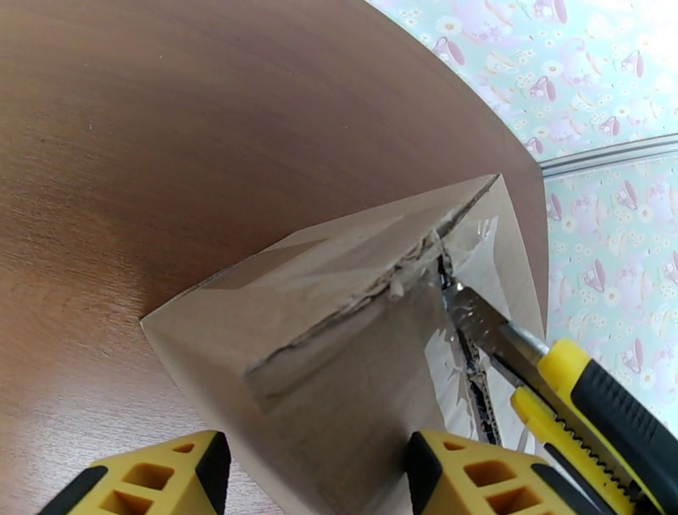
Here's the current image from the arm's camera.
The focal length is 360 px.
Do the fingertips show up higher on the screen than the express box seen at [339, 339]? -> no
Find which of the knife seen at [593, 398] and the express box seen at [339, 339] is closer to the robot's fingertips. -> the express box
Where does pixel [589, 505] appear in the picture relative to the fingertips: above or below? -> below
